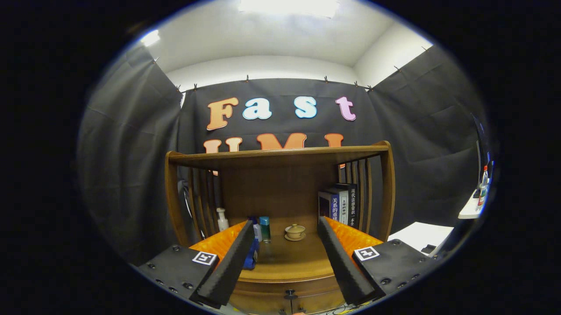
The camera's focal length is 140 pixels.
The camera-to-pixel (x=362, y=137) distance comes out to 45.8 inches.
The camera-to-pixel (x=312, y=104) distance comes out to 47.2 inches.
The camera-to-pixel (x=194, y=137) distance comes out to 41.6 inches.
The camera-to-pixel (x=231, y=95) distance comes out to 46.5 inches.
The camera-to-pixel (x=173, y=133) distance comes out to 37.9 inches.
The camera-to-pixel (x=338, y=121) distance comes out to 46.3 inches.
